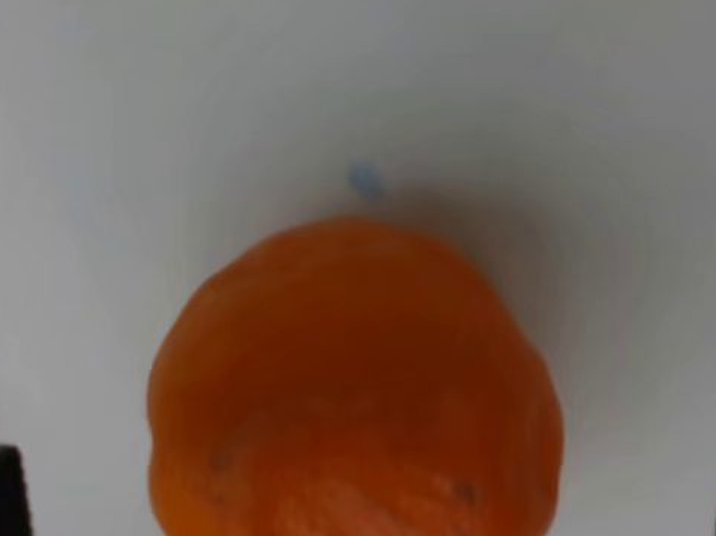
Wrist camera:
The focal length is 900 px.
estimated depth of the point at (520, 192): 7.5 in
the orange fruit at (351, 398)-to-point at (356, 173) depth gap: 2.0 in
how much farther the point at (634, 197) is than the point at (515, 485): 1.5 in
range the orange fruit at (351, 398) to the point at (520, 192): 2.7 in
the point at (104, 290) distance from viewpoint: 8.1 in
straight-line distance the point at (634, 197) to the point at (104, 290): 4.6 in
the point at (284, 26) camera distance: 7.4 in
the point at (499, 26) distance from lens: 7.2 in
